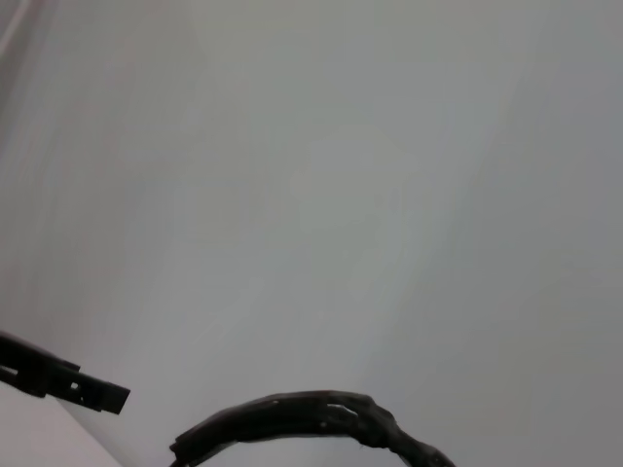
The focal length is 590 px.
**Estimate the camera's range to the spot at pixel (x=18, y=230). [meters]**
0.771 meters from the camera.

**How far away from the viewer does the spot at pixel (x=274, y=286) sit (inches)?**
The depth is 22.5 inches.

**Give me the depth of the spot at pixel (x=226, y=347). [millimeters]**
That's 581 millimeters.

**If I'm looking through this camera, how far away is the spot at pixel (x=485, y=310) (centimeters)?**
Looks like 45.0 centimeters.

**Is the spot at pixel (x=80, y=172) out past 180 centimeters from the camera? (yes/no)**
No

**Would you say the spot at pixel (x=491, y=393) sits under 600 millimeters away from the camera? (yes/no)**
Yes

